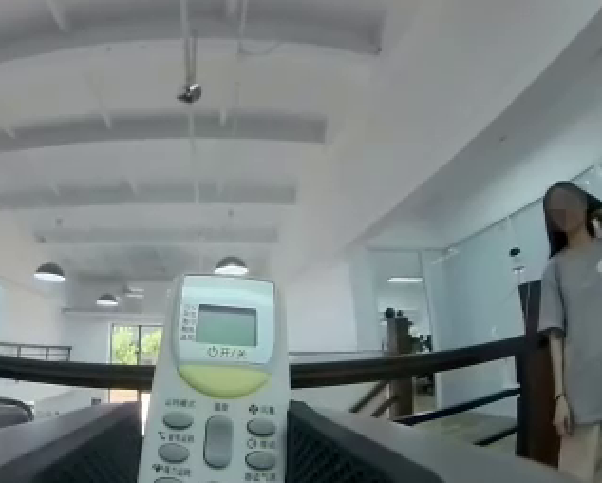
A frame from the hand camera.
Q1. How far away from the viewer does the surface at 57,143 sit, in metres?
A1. I'd say 2.936 m.

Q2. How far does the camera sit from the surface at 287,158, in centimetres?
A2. The surface at 287,158 sits about 449.9 cm away.

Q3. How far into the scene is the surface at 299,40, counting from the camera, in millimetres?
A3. The depth is 2489 mm.

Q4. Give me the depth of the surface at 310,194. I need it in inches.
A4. I'd say 186.0 in.

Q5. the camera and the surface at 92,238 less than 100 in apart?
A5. no

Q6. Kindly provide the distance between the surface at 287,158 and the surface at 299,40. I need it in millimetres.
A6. That's roughly 2107 mm.

